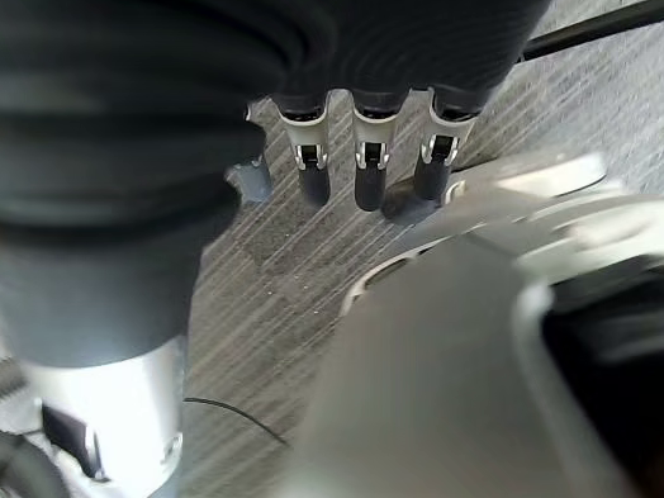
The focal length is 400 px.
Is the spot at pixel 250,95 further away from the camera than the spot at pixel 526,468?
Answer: No
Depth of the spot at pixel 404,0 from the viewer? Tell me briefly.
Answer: Estimated at 0.069 m.
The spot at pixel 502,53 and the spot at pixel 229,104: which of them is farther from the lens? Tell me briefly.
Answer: I think the spot at pixel 502,53.
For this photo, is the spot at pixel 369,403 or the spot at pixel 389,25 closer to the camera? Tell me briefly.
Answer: The spot at pixel 389,25, I think.
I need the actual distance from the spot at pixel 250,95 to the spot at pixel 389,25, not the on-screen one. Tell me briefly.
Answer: Straight line: 0.032 m.
